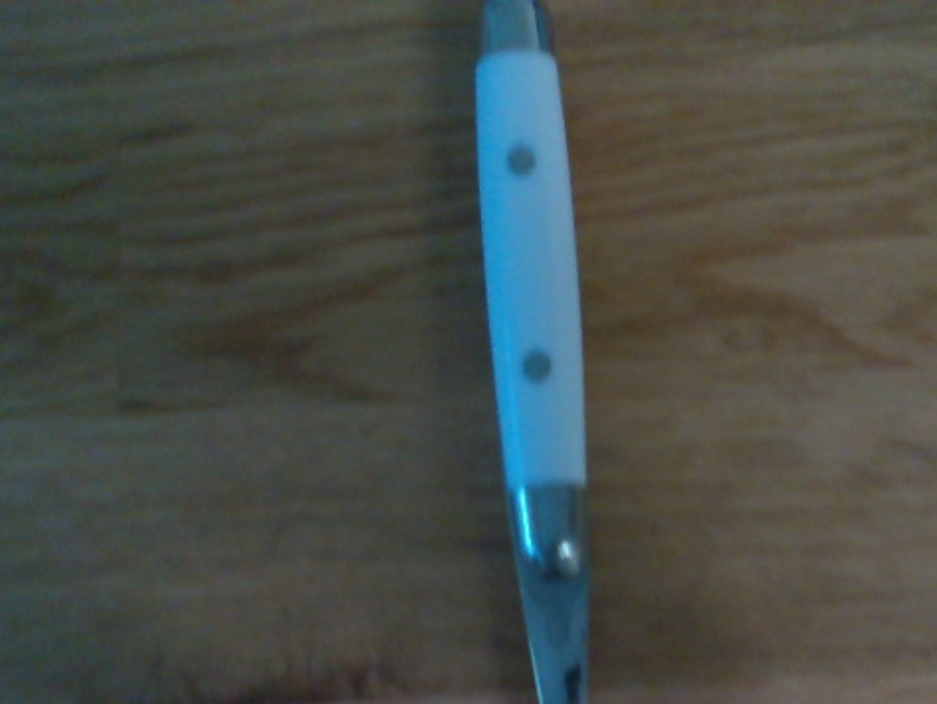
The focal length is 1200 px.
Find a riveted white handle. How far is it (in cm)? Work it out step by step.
Location: (523, 167)
Opposite edges: (514, 53), (547, 482)
Apparent size = sqrt((547 - 514)**2 + (482 - 53)**2) = 430 px
Physical size ~ 7.5 cm
Distance from the camera = focal length * physical size / apparent size = 1200 * 7.5 / 430 = 20.9 cm
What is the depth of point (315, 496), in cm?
21.0
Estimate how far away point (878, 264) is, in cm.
21.4
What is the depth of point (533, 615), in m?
0.197
